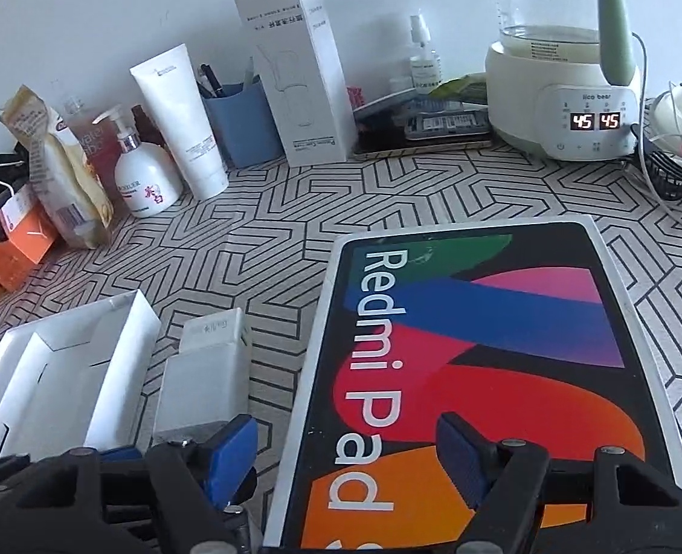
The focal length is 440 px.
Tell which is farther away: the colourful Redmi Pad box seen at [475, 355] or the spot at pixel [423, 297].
Farther: the spot at pixel [423, 297]
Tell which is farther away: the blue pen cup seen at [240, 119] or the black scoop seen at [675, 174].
Farther: the blue pen cup
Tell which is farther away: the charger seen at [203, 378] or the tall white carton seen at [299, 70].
Farther: the tall white carton
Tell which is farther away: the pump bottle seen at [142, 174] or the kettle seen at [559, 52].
Farther: the pump bottle
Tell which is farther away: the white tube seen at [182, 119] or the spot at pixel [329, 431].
Farther: the white tube seen at [182, 119]
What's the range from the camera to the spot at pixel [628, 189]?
0.339 m or so.
